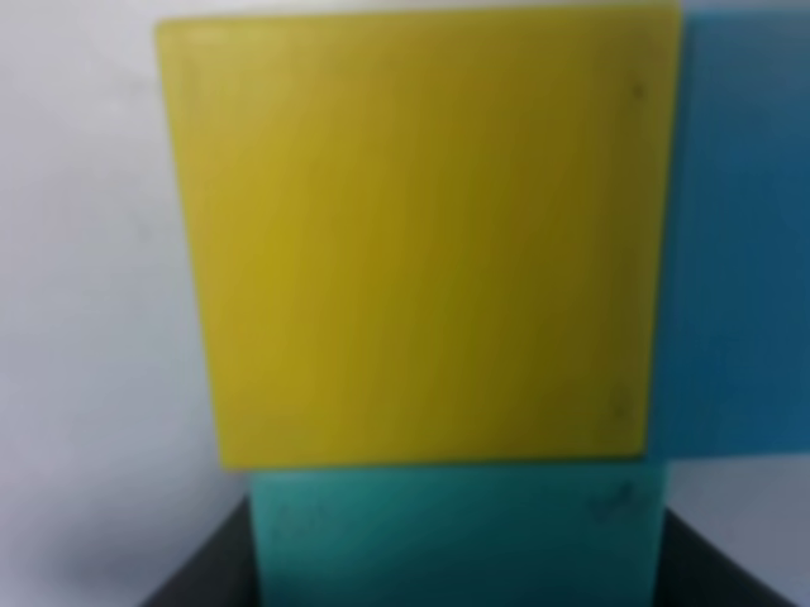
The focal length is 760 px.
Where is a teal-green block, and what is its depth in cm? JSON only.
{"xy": [456, 533], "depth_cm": 9.0}
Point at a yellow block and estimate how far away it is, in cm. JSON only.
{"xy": [418, 242], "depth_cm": 7.8}
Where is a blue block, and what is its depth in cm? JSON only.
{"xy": [741, 242], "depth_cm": 8.0}
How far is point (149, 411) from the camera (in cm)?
11.6
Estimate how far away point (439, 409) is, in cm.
8.4
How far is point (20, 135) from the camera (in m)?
0.101
